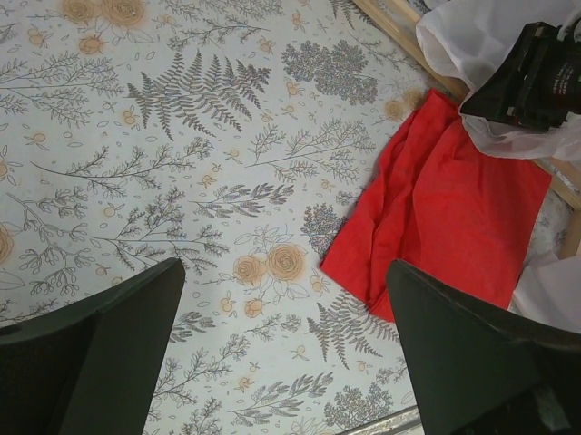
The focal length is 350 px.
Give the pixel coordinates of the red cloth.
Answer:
[445,208]

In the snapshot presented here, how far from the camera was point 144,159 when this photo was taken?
0.342 meters

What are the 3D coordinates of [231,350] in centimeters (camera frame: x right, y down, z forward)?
(-5.8, 12.3, 33.7)

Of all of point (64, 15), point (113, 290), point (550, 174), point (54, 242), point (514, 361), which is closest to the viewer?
point (514, 361)

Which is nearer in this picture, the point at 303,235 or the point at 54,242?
the point at 54,242

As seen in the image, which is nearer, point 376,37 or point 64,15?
point 64,15

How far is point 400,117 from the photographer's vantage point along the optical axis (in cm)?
46.2

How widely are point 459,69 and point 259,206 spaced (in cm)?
31.2

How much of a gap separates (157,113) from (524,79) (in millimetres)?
393

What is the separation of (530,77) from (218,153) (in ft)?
1.104

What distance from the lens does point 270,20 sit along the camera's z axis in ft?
1.383

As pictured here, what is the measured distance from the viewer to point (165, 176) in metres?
0.346

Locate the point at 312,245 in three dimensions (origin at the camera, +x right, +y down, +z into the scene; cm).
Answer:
(2.2, 2.5, 38.5)

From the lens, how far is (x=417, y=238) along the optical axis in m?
0.393

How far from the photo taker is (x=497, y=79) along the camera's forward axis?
0.405m

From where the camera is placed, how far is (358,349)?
38.1 cm

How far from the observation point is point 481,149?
45.1 cm

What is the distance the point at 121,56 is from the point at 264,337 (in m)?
0.317
